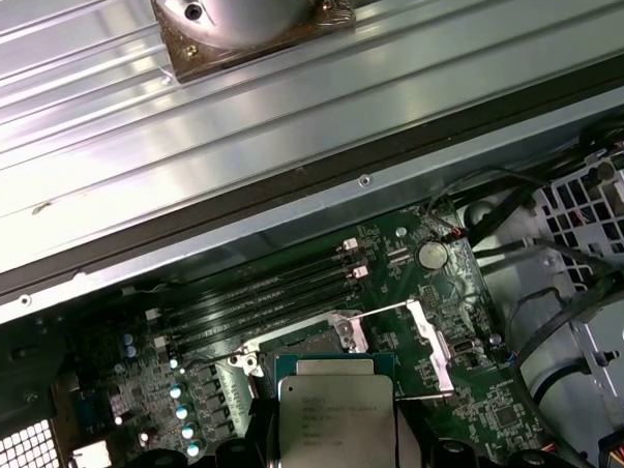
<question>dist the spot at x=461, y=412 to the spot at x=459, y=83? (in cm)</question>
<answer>around 24.9 centimeters</answer>
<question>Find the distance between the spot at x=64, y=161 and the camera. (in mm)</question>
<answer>around 330 millimeters</answer>
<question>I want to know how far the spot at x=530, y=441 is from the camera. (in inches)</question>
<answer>around 11.1 inches</answer>
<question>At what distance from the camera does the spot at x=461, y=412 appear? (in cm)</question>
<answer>around 28.5 centimeters</answer>
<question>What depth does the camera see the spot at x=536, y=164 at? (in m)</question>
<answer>around 0.294 meters</answer>
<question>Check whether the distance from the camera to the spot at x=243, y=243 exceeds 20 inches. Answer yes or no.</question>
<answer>no</answer>
